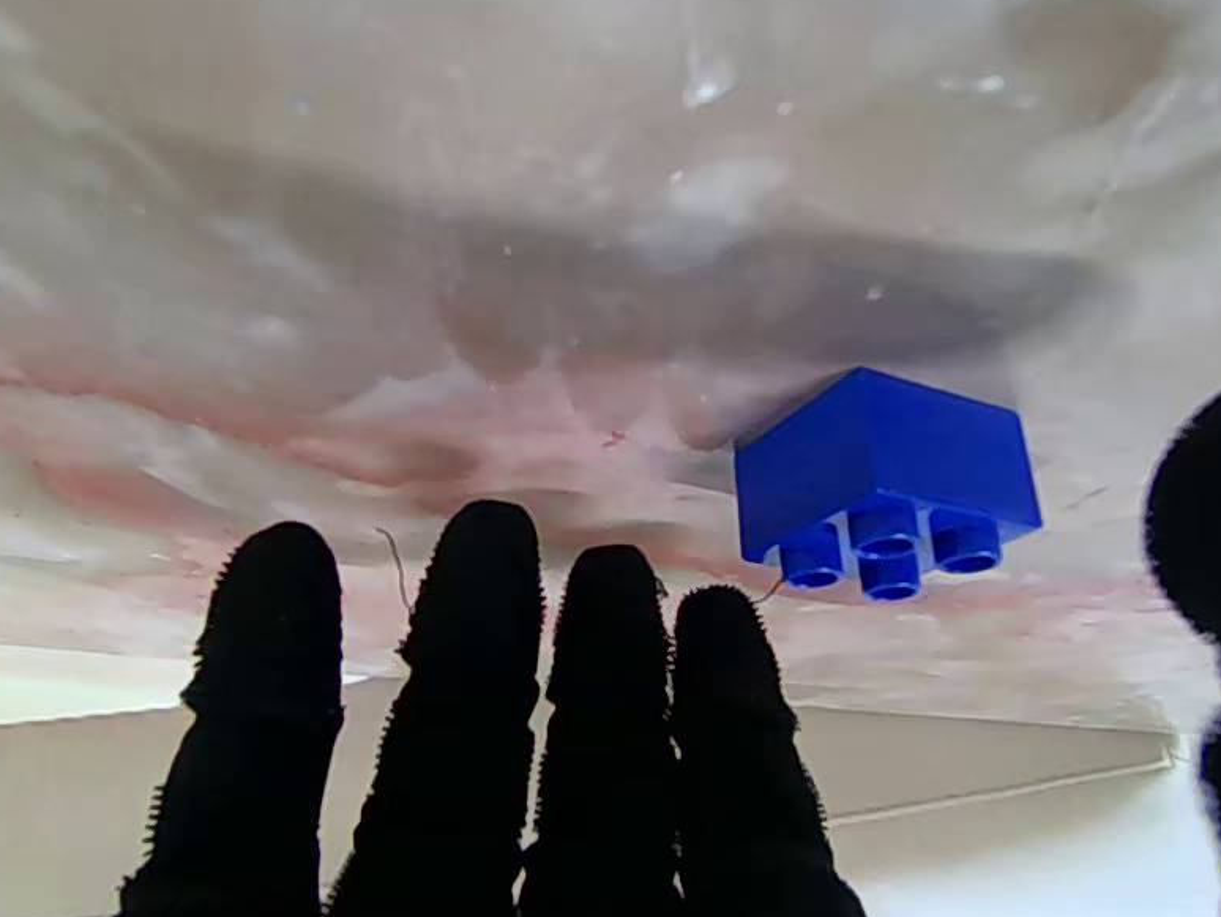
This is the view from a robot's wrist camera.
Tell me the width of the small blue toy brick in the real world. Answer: Just about 4.5 centimeters.
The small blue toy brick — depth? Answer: I'd say 12.1 centimeters.
